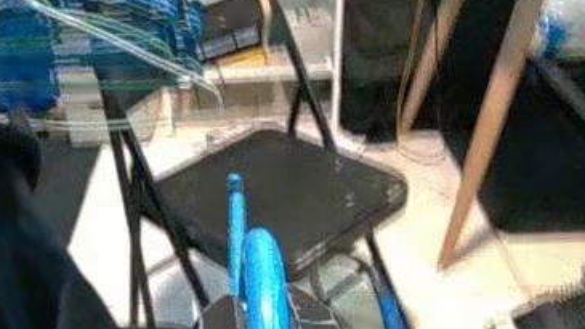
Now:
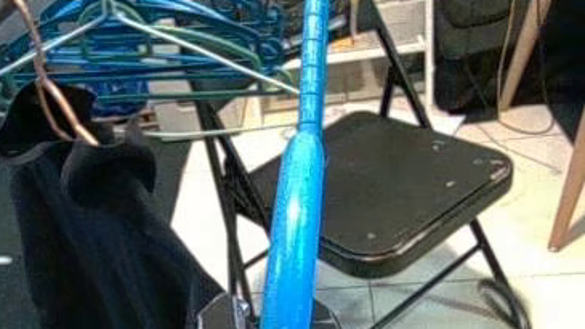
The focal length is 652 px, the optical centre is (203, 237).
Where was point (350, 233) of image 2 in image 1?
hidden
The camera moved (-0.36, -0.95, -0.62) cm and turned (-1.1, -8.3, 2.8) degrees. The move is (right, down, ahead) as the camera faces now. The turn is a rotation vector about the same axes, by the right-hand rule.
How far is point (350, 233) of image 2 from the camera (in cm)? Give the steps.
In image 1: hidden, so can't triangulate
Depth ~ 96.7 cm
